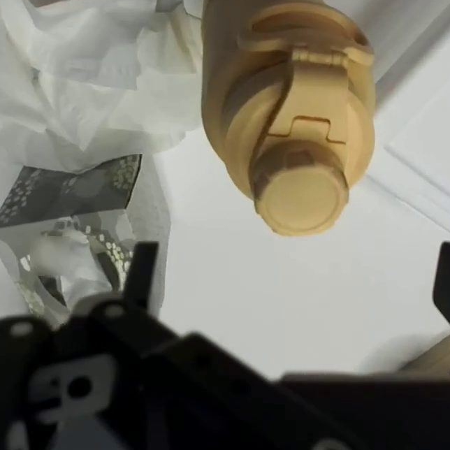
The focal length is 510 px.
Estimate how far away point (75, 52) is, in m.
0.401
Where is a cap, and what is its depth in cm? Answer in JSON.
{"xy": [304, 200], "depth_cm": 21.3}
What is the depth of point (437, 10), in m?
0.339
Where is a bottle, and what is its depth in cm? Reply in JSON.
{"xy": [290, 90], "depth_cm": 20.9}
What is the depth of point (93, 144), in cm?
43.7
